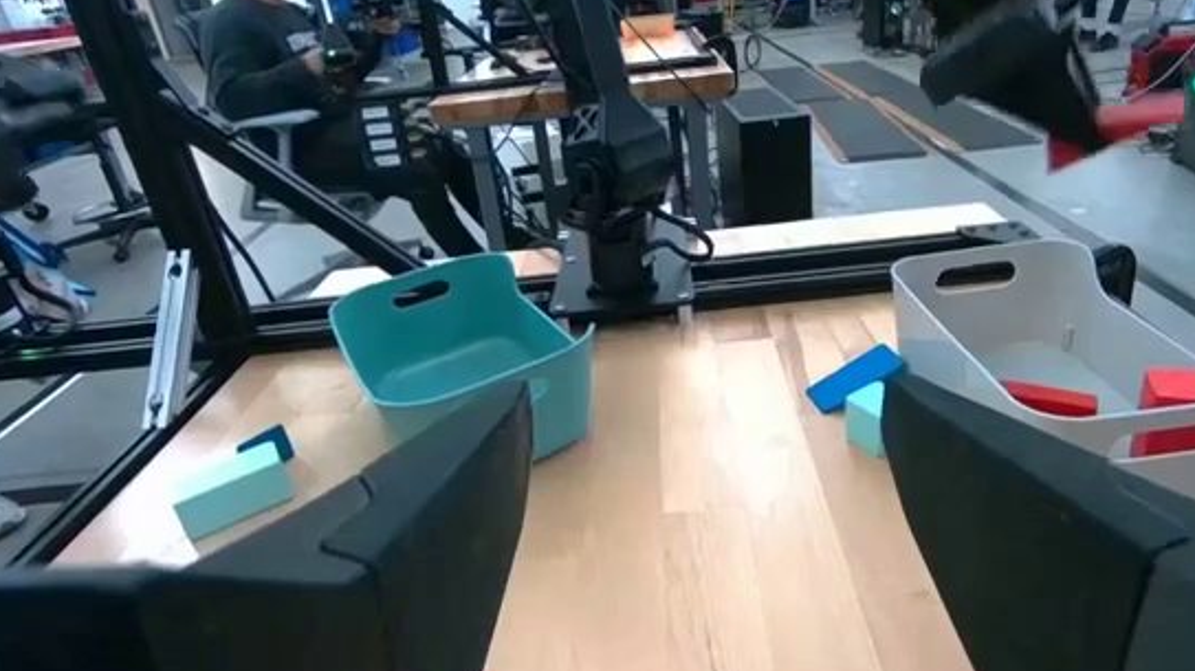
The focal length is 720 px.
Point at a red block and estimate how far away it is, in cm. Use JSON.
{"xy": [1064, 399], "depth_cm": 42.7}
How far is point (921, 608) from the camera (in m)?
0.336
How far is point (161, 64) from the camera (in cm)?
55.3
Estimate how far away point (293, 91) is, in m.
1.873
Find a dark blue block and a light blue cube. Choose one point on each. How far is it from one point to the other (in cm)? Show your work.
Dark blue block: pixel (271, 434), depth: about 48.0 cm
Light blue cube: pixel (863, 401), depth: about 43.7 cm
Gap in the image plane: about 38.9 cm
Depth gap = 48.0 - 43.7 = 4.3 cm
Distance = sqrt(gap in the image plane^2 + depth gap^2) = sqrt(38.9^2 + 4.3^2) = 39.1 cm
